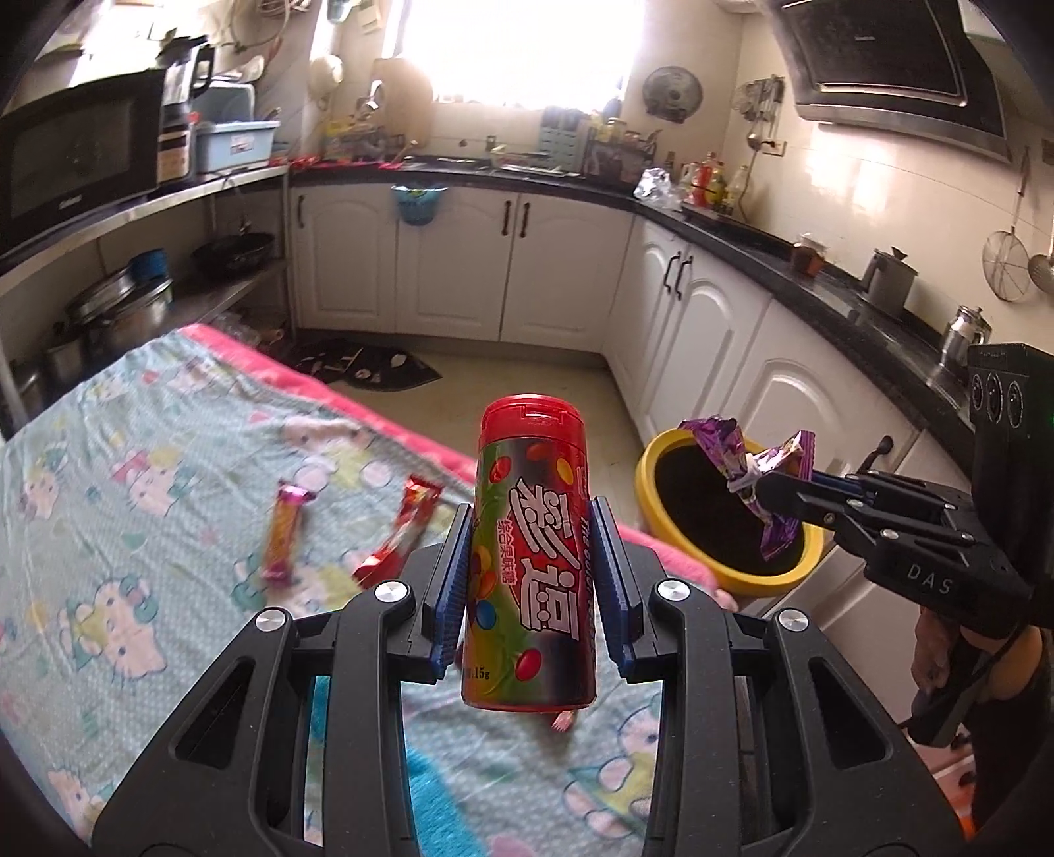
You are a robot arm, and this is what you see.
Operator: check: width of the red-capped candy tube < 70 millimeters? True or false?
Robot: True
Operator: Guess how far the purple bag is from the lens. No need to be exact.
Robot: 165 millimeters
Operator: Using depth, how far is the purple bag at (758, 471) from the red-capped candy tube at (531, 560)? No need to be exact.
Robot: 128 millimeters
